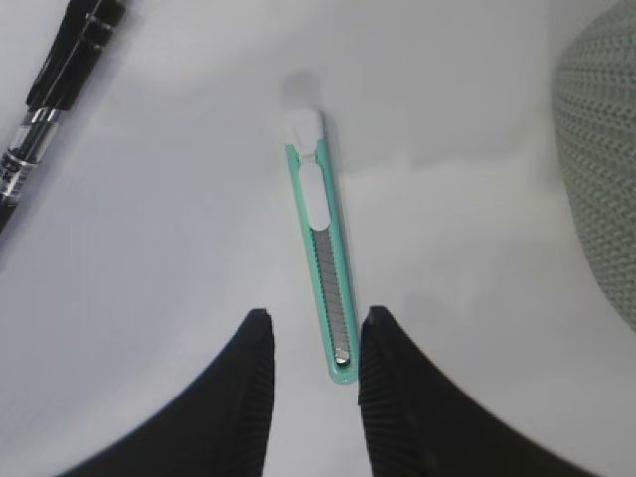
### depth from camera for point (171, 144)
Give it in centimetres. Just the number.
19.0

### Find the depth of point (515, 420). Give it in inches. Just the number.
9.8

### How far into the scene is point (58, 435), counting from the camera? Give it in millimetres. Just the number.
228

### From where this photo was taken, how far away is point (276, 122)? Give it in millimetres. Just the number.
190

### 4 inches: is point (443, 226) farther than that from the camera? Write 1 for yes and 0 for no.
1

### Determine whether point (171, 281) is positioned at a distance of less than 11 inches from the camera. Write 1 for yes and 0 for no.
1

